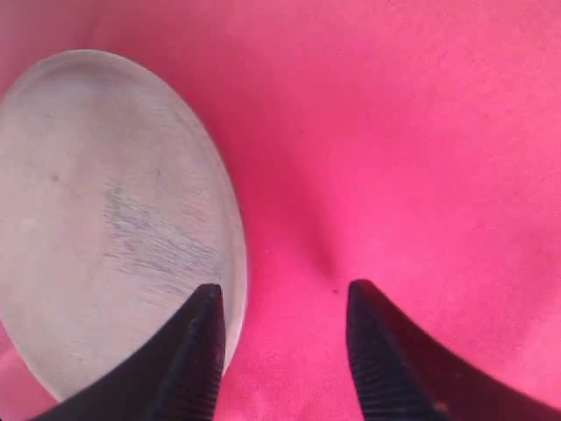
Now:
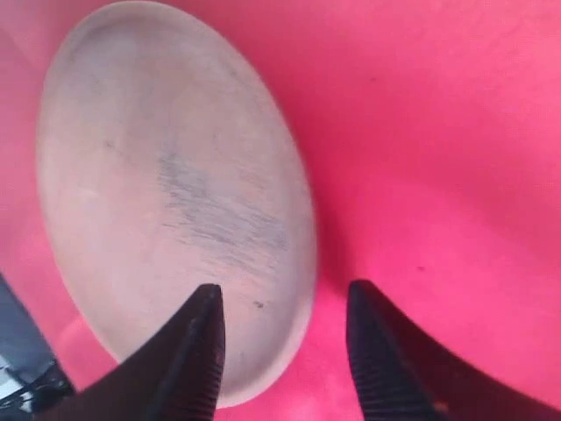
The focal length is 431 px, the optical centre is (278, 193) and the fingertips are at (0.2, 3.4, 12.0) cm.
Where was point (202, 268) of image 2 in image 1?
[140, 297]
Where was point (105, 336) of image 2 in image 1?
[37, 367]
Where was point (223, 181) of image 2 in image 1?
[165, 215]
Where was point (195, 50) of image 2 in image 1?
[147, 97]
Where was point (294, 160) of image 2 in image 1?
[231, 198]
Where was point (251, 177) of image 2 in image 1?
[191, 211]
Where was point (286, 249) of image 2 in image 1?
[222, 277]
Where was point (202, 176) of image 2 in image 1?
[146, 209]
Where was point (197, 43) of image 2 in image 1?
[149, 92]
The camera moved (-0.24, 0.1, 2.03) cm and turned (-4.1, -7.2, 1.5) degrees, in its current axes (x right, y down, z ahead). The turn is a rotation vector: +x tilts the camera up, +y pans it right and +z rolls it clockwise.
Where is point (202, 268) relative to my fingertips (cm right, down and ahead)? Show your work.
Match in image 1: (140, 297)
Lens distortion: small
Without the rotation = (140, 297) rotated by (4.1, 7.2, -1.5) degrees = (201, 265)
Shift in y = 265 - 268 = -3 px, too small to triangulate
Depth: about 16.3 cm
Right of the camera = (x - centre x) * depth / focal length = (202 - 278) * 16.3 / 431 = -2.9 cm
Down from the camera = (y - centre y) * depth / focal length = (268 - 193) * 16.3 / 431 = 2.8 cm
From the fingertips = (right, down, depth) - fingertips = (-2.9, 2.8, 16.3) - (0.2, 3.4, 12.0) = (-3.1, -0.6, 4.3) cm
Would closing now pinch that exact spot? no
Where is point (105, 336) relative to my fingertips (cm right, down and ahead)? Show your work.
Match in image 1: (37, 367)
Lens distortion: small
Without the rotation = (37, 367) rotated by (4.1, 7.2, -1.5) degrees = (112, 328)
Shift in y = 328 - 336 = -8 px, too small to triangulate
Depth: about 20.3 cm
Right of the camera = (x - centre x) * depth / focal length = (105 - 278) * 20.3 / 431 = -8.1 cm
Down from the camera = (y - centre y) * depth / focal length = (336 - 193) * 20.3 / 431 = 6.7 cm
From the fingertips = (right, down, depth) - fingertips = (-8.1, 6.7, 20.3) - (0.2, 3.4, 12.0) = (-8.3, 3.3, 8.3) cm
Would closing now pinch that exact spot? no
